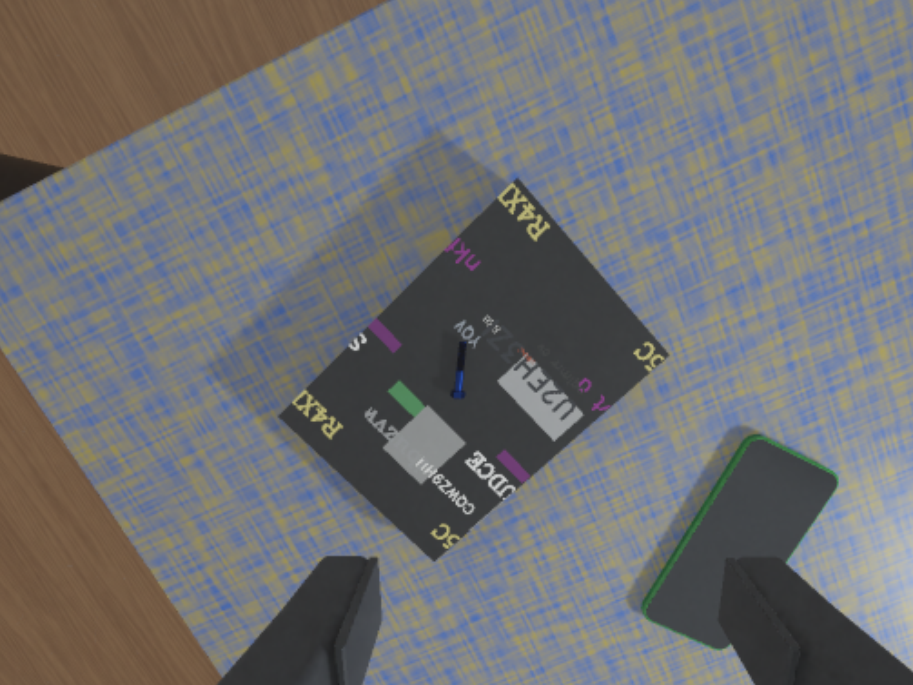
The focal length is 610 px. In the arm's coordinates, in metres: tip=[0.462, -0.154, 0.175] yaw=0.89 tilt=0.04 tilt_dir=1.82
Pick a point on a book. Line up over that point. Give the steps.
Book: at (512, 378)
Spot straight below the gripper: (503, 363)
Gap right in the picture ≈ 0.006 m
Gap up in the picture ≈ -0.009 m
Picture right, in the arm's axes = (cos(yaw), sin(yaw)) = (cos(0.89), sin(0.89)) = (0.629, 0.777)
Picture up, in the arm's axes = (-sin(yaw), cos(yaw)) = (-0.777, 0.629)
Move = gap right · picture right + gap up · picture up = 0.006 · (0.629, 0.777) + (-0.009) · (-0.777, 0.629) = (0.011, -0.001) m
Goal = tip + move = (0.462, -0.154) + (0.011, -0.001) = (0.473, -0.155) m
Length of the move = √(0.011² + (-0.001)²) = 0.011 m
Already lined up (within 0.02 m)? 0.011 < 0.02, so yes
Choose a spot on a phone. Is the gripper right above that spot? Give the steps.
Phone: at (737, 522)
Spot straight below the gripper: (503, 363)
Gap right in the picture ≈ 0.165 m
Gap up in the picture ≈ -0.115 m
Picture right, in the arm's axes = (cos(yaw), sin(yaw)) = (cos(0.89), sin(0.89)) = (0.629, 0.777)
Picture up, in the arm's axes = (-sin(yaw), cos(yaw)) = (-0.777, 0.629)
Move = gap right · picture right + gap up · picture up = 0.165 · (0.629, 0.777) + (-0.115) · (-0.777, 0.629) = (0.193, 0.056) m
Goal = tip + move = (0.462, -0.154) + (0.193, 0.056) = (0.655, -0.098) m
Length of the move = √(0.193² + 0.056²) = 0.201 m
Lined up (within 0.02 m)? 0.201 ≥ 0.02, so no
